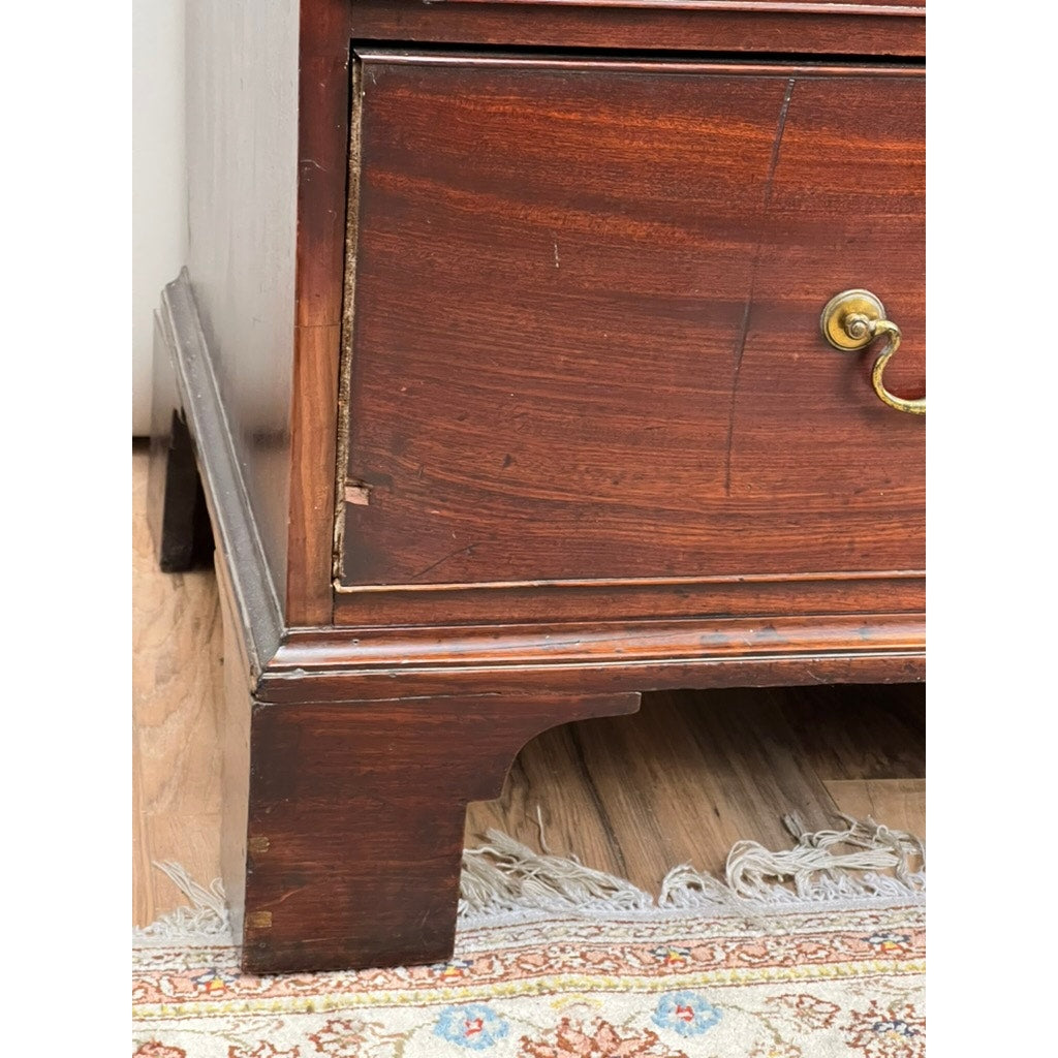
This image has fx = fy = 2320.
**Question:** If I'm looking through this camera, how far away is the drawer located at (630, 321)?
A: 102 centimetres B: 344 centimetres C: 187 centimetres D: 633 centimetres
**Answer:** A

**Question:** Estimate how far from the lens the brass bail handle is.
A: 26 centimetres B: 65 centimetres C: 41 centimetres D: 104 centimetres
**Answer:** D

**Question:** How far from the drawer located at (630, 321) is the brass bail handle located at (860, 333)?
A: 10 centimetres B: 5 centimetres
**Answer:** A

